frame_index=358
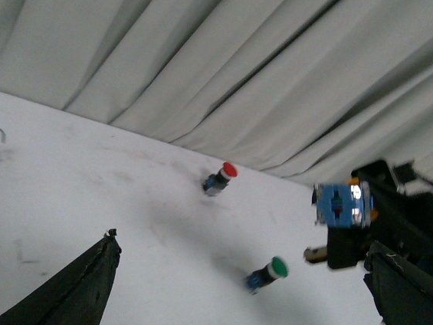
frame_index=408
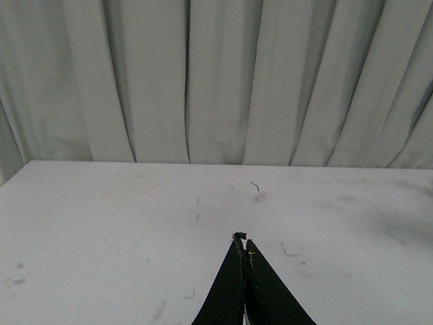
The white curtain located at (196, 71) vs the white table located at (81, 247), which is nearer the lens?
Pretty sure it's the white table.

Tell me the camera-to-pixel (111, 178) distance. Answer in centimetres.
It's 63.8 centimetres away.

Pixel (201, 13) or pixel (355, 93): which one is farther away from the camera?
Looks like pixel (355, 93).

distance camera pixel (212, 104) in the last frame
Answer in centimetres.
About 60.7 centimetres from the camera.

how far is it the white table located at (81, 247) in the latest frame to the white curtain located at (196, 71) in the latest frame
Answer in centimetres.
About 36.0 centimetres apart.

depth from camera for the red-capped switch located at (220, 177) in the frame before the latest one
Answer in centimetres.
Its depth is about 62.0 centimetres.

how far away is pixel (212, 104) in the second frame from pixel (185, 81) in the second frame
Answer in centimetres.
Straight line: 6.8 centimetres.

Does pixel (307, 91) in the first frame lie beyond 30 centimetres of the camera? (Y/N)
Y.

